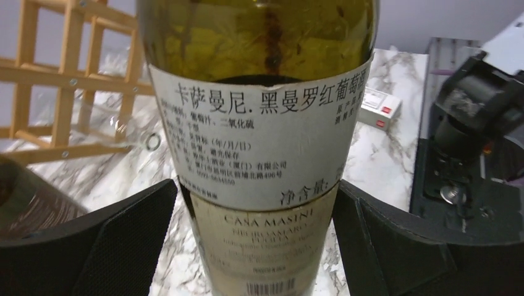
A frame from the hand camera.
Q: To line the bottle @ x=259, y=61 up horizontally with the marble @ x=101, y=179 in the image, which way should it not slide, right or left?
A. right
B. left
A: A.
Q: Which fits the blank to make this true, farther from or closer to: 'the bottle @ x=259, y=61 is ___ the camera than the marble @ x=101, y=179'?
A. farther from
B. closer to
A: B.
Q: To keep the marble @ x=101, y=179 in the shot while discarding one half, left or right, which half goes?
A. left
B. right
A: B.
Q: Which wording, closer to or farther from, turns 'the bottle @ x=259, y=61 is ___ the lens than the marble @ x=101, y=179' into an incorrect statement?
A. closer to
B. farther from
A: B.
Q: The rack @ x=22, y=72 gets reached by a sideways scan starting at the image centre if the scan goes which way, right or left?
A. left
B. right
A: A.
